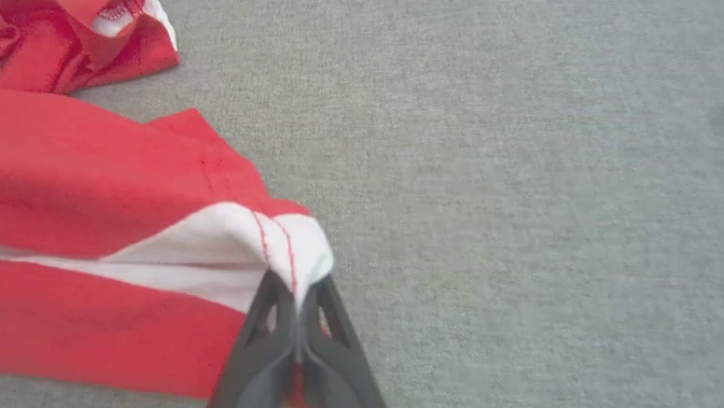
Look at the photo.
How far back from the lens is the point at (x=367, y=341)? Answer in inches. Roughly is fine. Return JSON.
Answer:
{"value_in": 6}
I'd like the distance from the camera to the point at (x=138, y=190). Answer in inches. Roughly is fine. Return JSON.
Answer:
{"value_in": 5}
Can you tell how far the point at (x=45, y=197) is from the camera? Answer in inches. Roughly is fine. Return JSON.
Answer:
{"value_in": 5}
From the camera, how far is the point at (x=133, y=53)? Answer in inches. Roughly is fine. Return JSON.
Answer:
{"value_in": 8}
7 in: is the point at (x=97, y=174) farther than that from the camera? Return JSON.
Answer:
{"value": false}
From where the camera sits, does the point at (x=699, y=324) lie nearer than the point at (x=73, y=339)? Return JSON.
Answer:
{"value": false}
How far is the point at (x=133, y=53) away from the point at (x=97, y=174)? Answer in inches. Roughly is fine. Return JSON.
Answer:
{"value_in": 4}
